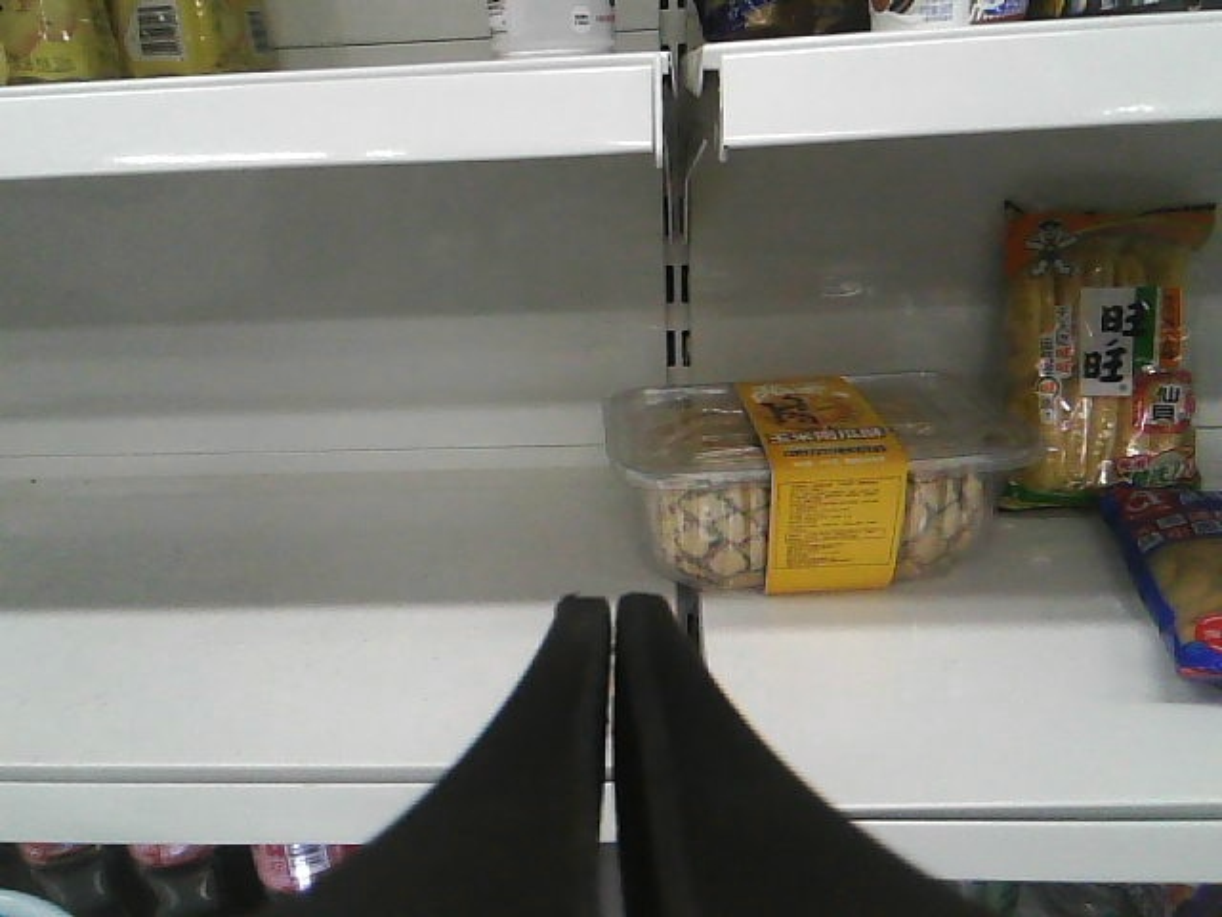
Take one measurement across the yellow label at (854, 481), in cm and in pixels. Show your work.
Real span ≈ 7.2 cm
Edges: (771, 488), (905, 478)
Apparent span = sqrt((905 - 771)^2 + (488 - 478)^2) = 134 px
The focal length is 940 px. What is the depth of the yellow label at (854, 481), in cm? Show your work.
Depth = focal length * real span / apparent span = 940 * 7.2 / 134 = 50.5 cm
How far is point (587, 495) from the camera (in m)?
0.673
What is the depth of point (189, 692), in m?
0.489
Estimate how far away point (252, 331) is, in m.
0.720
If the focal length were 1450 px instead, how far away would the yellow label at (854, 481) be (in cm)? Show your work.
Depth = focal length * real span / apparent span = 1450 * 7.2 / 134 = 77.9 cm
